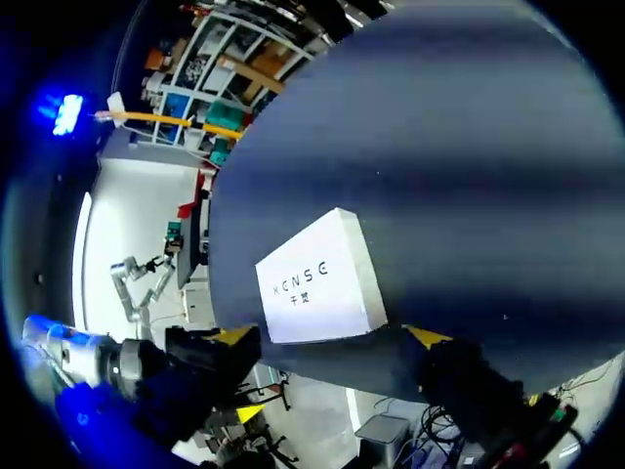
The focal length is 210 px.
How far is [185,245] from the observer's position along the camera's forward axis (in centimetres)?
134.7

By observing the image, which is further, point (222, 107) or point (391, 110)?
point (222, 107)

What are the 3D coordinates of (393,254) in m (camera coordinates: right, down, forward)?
(0.076, 0.005, 0.225)

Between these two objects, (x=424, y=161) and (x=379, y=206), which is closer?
(x=424, y=161)

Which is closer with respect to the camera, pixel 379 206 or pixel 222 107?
pixel 379 206

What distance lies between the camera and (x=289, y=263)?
29.3 cm

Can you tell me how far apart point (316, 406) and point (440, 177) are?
6.000 feet

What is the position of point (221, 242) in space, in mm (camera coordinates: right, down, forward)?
(-362, -26, 637)

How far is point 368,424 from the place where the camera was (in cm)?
77.8

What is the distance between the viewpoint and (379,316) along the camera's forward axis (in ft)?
0.707

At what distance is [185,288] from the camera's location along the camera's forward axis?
2260 millimetres

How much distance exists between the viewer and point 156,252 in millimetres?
2314

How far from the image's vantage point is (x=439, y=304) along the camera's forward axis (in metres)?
0.184

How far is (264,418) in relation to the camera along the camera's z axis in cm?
204.5

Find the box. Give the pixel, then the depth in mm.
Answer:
(312, 283), 258 mm

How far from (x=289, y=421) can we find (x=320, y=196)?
2.396 meters

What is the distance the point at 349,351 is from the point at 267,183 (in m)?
0.377

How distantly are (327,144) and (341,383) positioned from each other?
38.1 cm
